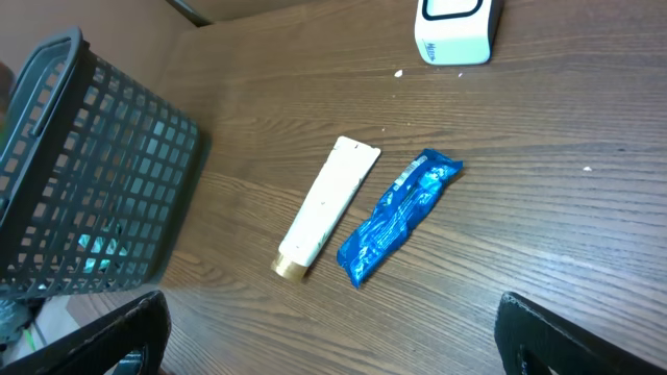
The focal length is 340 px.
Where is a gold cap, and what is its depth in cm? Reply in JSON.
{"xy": [290, 270], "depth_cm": 45.1}
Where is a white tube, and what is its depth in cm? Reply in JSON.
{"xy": [352, 156], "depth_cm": 47.7}
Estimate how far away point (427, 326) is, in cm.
37.1
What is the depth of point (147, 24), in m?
0.941
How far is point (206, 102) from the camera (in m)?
0.774
